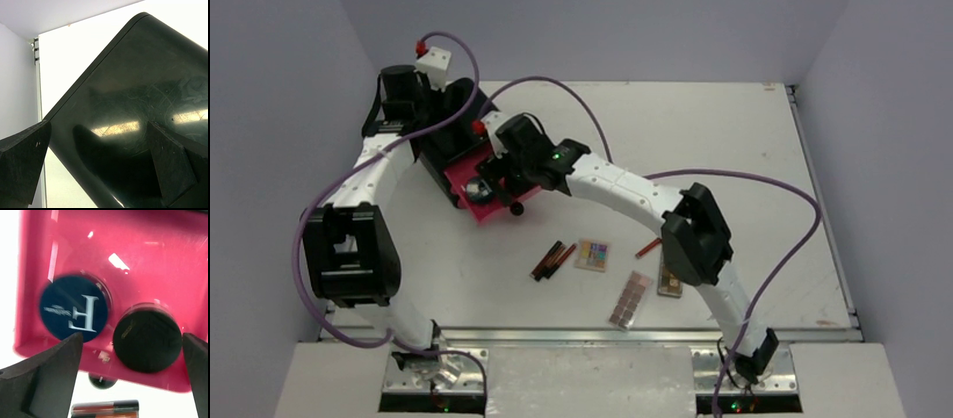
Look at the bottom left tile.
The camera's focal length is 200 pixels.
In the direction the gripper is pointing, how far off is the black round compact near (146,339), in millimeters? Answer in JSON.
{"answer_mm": 11}
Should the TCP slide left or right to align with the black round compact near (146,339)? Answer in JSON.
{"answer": "right"}
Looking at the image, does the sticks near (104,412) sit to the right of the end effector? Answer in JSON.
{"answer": false}
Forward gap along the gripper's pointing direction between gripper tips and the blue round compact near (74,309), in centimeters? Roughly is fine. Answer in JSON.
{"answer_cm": 3}
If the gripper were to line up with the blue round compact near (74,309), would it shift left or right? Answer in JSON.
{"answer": "left"}
